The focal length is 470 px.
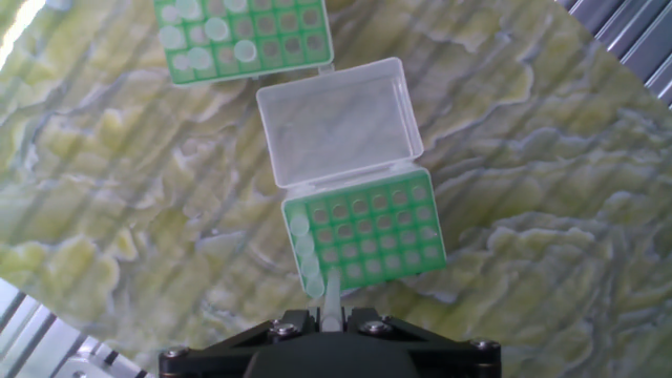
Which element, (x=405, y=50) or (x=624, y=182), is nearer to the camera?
(x=405, y=50)

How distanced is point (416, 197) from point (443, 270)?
189 millimetres

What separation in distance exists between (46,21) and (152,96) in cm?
12.0

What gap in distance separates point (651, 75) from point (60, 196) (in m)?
0.642

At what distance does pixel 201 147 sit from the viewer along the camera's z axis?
0.500 metres

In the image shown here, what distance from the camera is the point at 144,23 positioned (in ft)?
1.543

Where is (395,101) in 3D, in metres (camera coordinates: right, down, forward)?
(0.059, -0.087, 0.495)

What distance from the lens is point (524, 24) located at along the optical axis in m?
0.488

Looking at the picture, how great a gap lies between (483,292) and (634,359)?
0.214m

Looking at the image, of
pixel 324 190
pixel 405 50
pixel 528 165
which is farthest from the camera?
pixel 528 165

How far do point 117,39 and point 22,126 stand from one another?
135mm

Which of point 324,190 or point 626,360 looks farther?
point 626,360

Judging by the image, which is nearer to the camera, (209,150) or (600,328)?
(209,150)

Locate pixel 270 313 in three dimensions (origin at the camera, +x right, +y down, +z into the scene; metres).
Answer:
(-0.079, 0.148, 0.545)

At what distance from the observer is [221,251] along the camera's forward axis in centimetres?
52.7

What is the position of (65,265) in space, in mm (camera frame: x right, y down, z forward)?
(-299, 88, 522)

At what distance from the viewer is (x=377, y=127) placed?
0.501 m

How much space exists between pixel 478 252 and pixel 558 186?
113 millimetres

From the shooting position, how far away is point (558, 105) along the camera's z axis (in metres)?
0.507

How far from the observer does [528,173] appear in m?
0.522

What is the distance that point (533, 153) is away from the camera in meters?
0.517

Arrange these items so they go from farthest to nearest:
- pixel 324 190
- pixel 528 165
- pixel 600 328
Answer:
pixel 600 328 → pixel 528 165 → pixel 324 190

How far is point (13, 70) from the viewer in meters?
0.475
